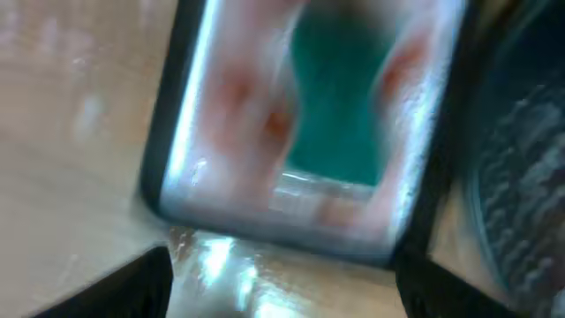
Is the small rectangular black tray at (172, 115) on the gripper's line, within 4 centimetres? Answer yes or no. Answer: no
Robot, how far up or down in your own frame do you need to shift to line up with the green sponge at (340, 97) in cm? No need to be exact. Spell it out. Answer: two centimetres up
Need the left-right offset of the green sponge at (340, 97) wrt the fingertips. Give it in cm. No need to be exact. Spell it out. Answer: four centimetres right
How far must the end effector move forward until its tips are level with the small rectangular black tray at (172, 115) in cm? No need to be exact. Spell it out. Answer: eleven centimetres
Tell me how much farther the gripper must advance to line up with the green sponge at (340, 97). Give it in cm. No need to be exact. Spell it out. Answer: thirteen centimetres
